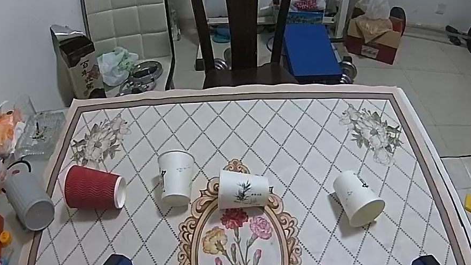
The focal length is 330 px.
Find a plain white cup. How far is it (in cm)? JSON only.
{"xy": [240, 189], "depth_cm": 55.5}
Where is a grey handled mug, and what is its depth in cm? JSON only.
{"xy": [26, 194], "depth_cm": 49.4}
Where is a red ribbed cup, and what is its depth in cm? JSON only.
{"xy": [94, 189], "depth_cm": 53.1}
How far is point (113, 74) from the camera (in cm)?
121.3
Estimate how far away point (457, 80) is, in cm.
218.0
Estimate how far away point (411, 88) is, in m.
2.050
